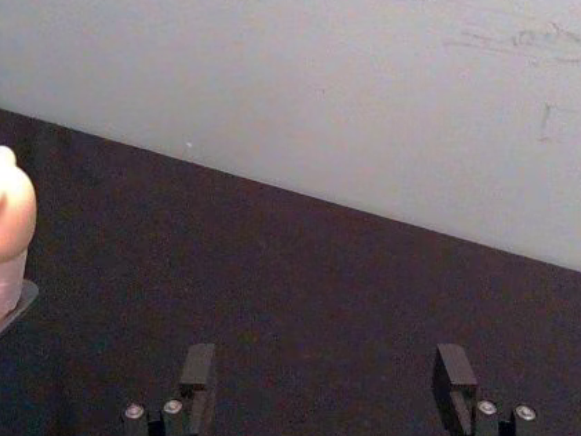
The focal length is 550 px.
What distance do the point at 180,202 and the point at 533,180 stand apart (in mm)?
253

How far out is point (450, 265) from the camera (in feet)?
1.259

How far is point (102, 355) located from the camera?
280 millimetres

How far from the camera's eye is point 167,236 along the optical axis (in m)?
0.362

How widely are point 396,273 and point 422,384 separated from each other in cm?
8.8

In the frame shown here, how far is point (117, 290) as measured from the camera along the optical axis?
1.040 feet

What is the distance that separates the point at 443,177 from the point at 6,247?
333mm

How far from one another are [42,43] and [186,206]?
187 mm

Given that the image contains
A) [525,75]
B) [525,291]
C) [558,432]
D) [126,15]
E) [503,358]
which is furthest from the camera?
[126,15]

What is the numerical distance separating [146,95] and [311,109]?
0.135 metres

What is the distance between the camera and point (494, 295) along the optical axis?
364 millimetres

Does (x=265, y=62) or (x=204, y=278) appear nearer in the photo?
(x=204, y=278)

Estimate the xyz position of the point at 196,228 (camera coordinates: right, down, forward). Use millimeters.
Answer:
(-64, 7, 374)

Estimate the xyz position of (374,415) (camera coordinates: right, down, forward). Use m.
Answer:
(0.042, 0.099, 0.277)

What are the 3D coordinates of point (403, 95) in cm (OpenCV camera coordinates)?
(7.9, -8.5, 37.4)

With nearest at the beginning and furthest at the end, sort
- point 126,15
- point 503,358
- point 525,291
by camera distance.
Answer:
point 503,358, point 525,291, point 126,15

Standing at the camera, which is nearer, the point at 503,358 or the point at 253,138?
the point at 503,358

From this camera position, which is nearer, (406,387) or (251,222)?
(406,387)

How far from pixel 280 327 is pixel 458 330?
11.0 centimetres

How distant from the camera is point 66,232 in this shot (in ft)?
1.145

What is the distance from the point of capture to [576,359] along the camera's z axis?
0.328 meters

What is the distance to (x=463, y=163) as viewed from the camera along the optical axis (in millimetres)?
389

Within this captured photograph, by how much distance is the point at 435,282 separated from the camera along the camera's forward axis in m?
0.366
